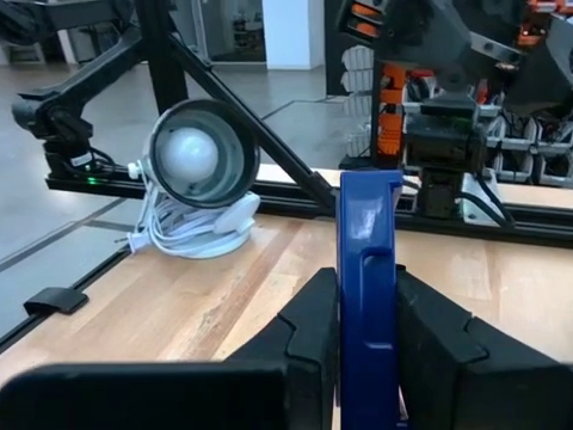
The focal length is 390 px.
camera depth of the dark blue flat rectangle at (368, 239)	9.1 cm
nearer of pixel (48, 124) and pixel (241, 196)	pixel (241, 196)
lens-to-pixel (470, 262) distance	42.0 cm
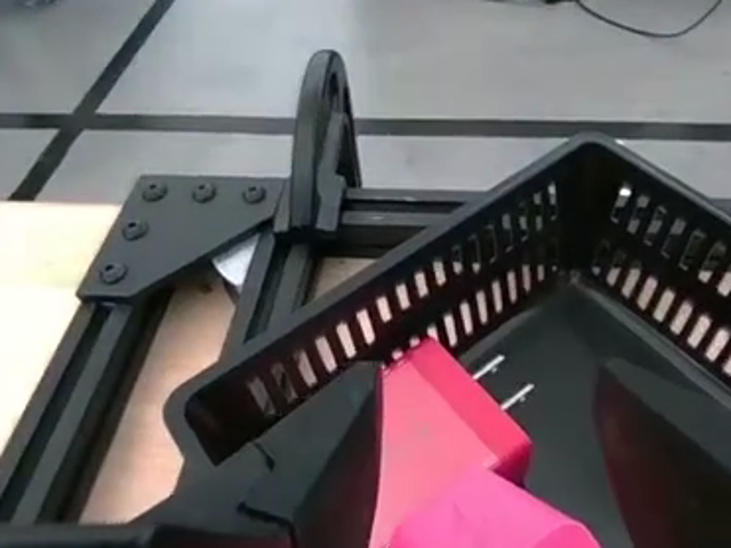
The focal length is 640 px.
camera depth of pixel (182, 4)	220.3 cm
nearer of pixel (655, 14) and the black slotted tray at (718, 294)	the black slotted tray at (718, 294)
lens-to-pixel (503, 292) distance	21.2 cm
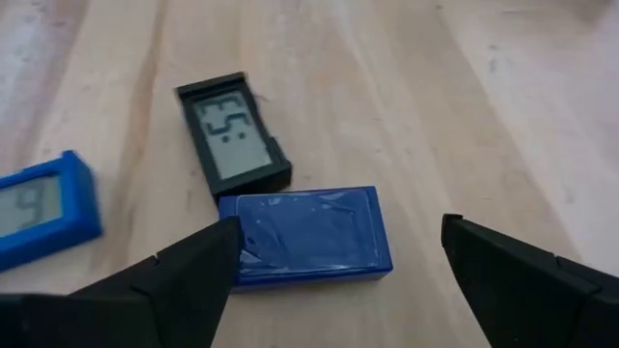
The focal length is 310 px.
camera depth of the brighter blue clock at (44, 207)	11.4 cm
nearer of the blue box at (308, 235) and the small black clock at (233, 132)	the blue box
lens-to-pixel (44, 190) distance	11.6 cm
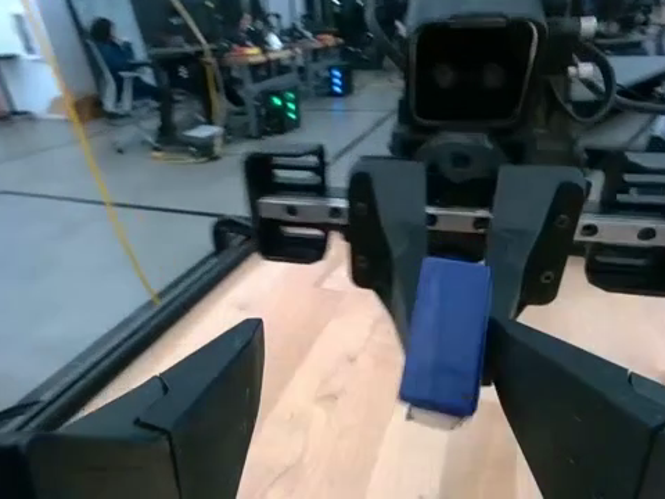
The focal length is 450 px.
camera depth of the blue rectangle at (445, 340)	9.9 cm
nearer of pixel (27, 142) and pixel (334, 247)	pixel (334, 247)
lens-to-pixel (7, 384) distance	162.8 cm
